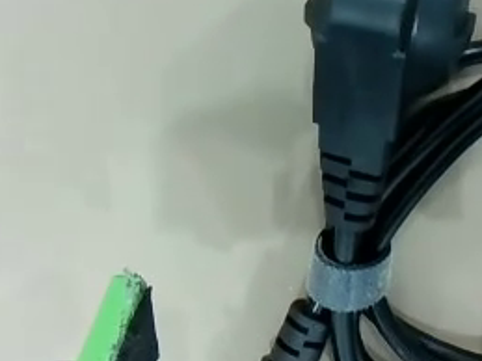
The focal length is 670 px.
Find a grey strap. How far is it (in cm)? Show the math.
Location: (350, 281)
Endpoints: (310, 271), (386, 289)
Size in pixels = √((386 − 310)² + (289 − 271)²) = 78 px
Actual size ≈ 1.9 cm
Depth = focal length × actual size ÷ size in pixels = 670 × 1.9 ÷ 78 = 16.3 cm
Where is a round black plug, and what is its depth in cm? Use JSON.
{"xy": [382, 10], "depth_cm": 11.8}
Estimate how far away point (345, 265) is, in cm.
15.5
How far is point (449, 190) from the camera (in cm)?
17.4
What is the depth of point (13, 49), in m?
0.168
